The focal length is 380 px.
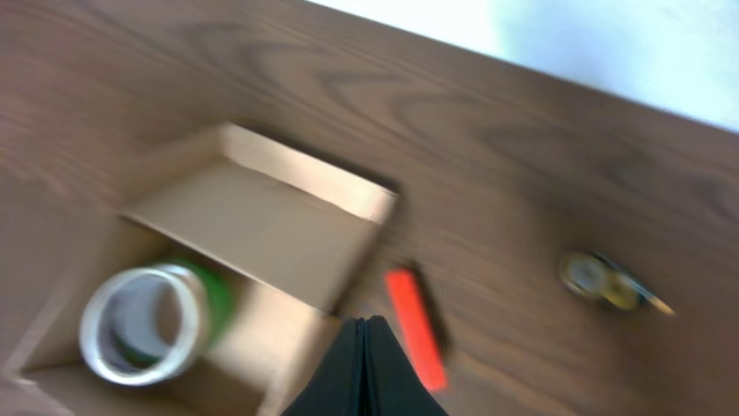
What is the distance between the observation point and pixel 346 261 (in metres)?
0.314

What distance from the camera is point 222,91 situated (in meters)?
0.455

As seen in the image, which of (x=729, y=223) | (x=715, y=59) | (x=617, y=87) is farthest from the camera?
(x=617, y=87)

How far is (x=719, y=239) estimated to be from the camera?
37.0cm

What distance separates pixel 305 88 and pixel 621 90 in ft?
1.196

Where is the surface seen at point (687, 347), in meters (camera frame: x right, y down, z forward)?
(0.297, 0.130, 0.343)

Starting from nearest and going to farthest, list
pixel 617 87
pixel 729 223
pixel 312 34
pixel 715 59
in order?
pixel 715 59 < pixel 729 223 < pixel 617 87 < pixel 312 34

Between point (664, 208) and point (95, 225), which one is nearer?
point (664, 208)

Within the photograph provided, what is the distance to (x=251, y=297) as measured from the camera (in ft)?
1.238

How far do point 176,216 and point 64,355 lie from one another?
14.3cm

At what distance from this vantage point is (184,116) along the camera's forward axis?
1.468ft

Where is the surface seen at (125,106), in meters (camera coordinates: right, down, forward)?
(-0.296, -0.122, 0.456)

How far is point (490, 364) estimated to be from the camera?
0.348 m

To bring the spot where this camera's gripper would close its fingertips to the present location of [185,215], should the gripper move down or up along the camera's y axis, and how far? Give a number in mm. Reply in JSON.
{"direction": "up", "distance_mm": 27}

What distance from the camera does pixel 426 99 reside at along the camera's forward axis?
0.436 meters

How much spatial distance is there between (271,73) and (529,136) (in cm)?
31.3

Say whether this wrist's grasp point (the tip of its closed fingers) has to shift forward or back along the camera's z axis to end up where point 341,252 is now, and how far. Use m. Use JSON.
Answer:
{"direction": "forward", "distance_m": 0.227}

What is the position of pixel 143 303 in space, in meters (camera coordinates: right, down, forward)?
(-0.209, 0.091, 0.350)

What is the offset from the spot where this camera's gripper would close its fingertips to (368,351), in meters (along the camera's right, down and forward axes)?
(0.001, -0.006, -0.021)

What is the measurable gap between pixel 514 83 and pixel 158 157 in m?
0.390

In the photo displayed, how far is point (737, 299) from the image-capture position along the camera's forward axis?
0.353 m

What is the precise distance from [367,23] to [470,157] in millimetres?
220

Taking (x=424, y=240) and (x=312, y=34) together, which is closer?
(x=424, y=240)

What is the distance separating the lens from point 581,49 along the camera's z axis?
39.7 centimetres

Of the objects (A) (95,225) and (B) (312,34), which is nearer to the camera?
(A) (95,225)

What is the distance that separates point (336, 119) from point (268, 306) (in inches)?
8.63

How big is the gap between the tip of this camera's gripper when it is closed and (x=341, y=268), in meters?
0.211
